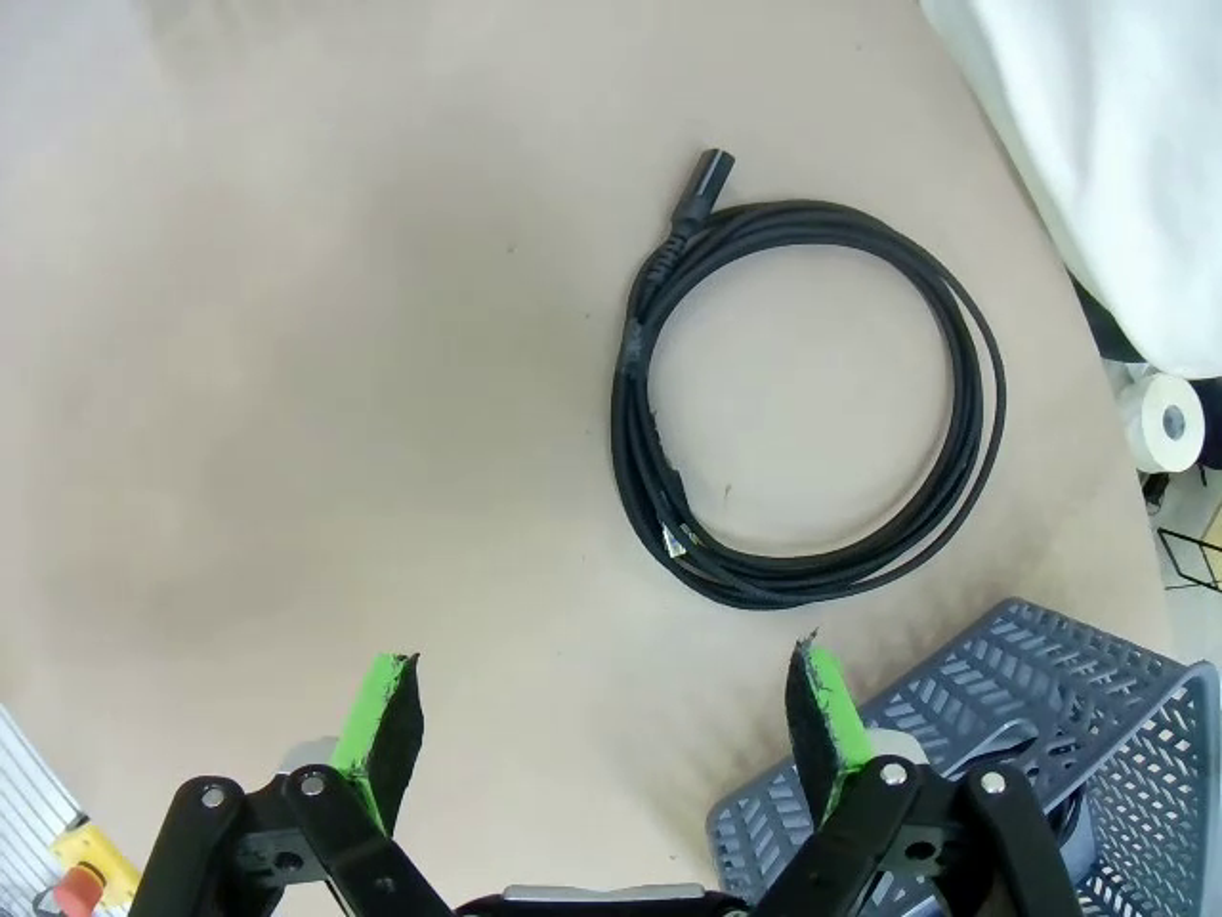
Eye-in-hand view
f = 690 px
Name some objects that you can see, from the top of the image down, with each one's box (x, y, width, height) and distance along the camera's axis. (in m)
white cloth: [922, 0, 300, 378], 0.201 m
coiled black cable: [611, 149, 395, 460], 0.251 m
white paper roll: [1119, 373, 86, 99], 1.148 m
gray plastic basket: [708, 600, 512, 317], 0.185 m

